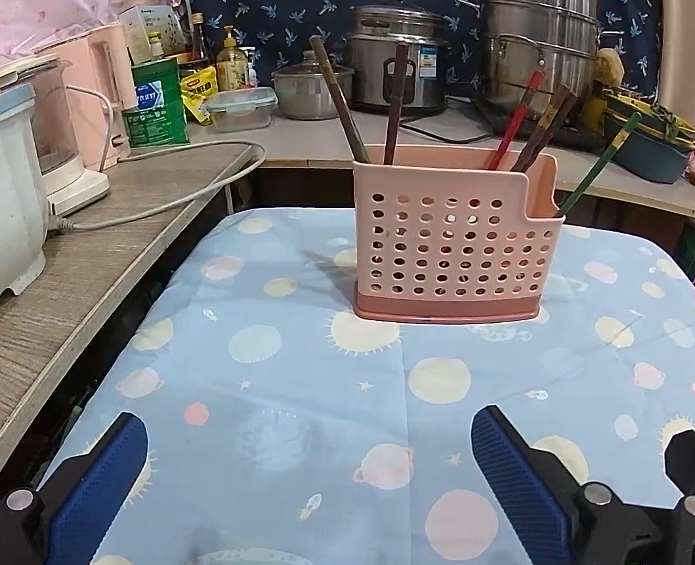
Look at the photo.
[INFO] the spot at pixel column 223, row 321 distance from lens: 36.5 cm
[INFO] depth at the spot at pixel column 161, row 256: 45.3 cm
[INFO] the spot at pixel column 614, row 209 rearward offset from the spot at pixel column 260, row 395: 43.1 cm
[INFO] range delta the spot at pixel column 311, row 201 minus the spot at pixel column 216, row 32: -34.2 cm
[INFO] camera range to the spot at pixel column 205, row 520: 21.1 cm
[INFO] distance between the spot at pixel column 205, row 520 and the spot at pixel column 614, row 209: 90.1 cm
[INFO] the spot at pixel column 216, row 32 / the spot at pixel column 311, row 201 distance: 79.8 cm
